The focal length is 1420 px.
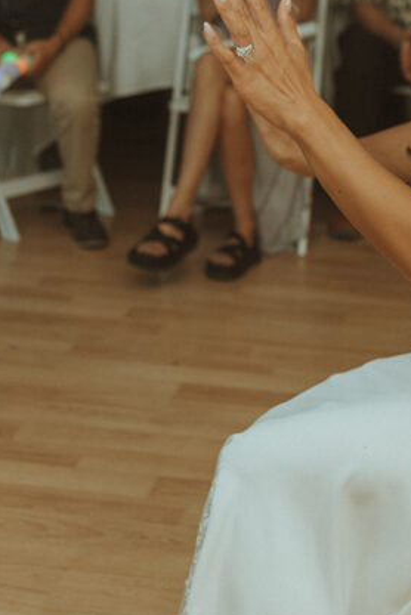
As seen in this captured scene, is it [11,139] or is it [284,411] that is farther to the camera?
[11,139]

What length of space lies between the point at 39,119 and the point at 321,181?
3.19 meters

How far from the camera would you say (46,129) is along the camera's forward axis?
4669 mm

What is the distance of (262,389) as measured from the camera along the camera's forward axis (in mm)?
3171

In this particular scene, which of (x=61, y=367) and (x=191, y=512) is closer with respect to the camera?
(x=191, y=512)

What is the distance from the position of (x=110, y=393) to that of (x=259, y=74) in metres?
1.75

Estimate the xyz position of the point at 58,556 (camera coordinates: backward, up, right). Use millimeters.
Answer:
(-2448, -413, -245)

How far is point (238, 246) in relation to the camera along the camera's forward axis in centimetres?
409

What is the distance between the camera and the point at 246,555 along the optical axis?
63.2 inches

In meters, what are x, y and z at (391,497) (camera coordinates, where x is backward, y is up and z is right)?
(-1.59, -0.21, 0.20)

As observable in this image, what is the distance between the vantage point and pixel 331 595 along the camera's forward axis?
1.61 m

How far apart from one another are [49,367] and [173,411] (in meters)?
0.40

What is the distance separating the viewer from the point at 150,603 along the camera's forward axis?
2.29 m

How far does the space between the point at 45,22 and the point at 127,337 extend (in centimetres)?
136

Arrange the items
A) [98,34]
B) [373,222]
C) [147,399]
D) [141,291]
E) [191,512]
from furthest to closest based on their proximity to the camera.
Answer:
[98,34] → [141,291] → [147,399] → [191,512] → [373,222]

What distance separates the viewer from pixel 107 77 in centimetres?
456

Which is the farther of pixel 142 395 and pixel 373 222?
pixel 142 395

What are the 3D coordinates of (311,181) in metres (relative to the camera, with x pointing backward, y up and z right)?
(-4.38, 0.39, 0.33)

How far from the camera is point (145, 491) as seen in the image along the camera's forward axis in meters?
2.68

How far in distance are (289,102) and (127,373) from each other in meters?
1.85

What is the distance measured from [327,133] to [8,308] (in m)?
2.34

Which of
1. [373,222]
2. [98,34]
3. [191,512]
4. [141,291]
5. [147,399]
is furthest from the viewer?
[98,34]

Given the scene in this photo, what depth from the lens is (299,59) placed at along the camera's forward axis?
1.49 meters
